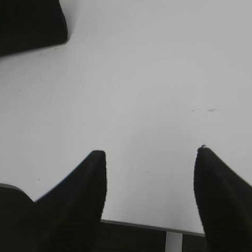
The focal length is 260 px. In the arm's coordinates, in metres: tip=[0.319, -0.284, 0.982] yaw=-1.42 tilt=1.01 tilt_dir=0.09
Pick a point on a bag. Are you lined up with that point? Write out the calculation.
Bag: pixel (27, 26)
Where the gripper would land, going straight down: (130, 242)
Error right in the image ~ -0.164 m
Error up in the image ~ 0.282 m
Image right, in the arm's axes = (cos(yaw), sin(yaw)) = (cos(-1.42), sin(-1.42)) = (0.150, -0.989)
Image up, in the arm's axes = (-sin(yaw), cos(yaw)) = (0.989, 0.150)
Move = error right * image right + error up * image up = -0.164 * (0.150, -0.989) + 0.282 * (0.989, 0.150) = (0.254, 0.204) m
New position = tip + move = (0.319, -0.284) + (0.254, 0.204) = (0.573, -0.080) m
Length of the move = sqrt(0.254**2 + 0.204**2) = 0.326 m
Lined up (within 0.02 m)? 0.326 >= 0.02, so no
